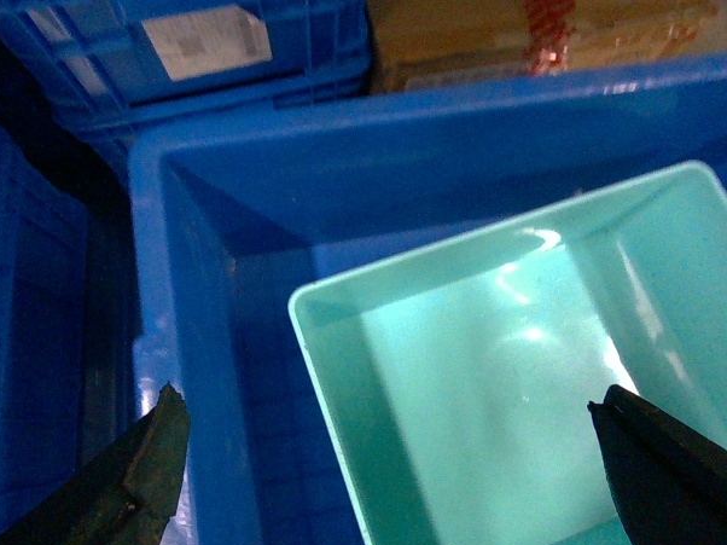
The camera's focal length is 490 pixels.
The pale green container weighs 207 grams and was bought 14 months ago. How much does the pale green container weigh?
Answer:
The pale green container weighs 207 grams.
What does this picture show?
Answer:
It shows a pale green open container resting inside a blue bin, with dark gripper fingers at the lower edges.
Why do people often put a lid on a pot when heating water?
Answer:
A lid keeps heat in, so the water boils sooner.
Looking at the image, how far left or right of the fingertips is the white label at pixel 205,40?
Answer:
Left by 0.127 meters
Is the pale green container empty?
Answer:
Yes, nothing is lying inside the pale green container.
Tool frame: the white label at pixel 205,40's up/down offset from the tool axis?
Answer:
Up by 0.051 meters
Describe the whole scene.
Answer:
A pale green, open container sits at an angle inside a larger blue bin, seen from above. Another blue plastic crate and a brownish surface are behind the bin. Two dark gripper fingers reach in from the lower left and right.
